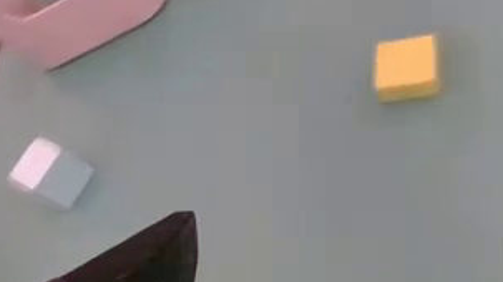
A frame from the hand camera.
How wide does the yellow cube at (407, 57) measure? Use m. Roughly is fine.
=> Roughly 0.03 meters.
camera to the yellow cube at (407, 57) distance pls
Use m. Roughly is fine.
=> Close to 0.27 meters.
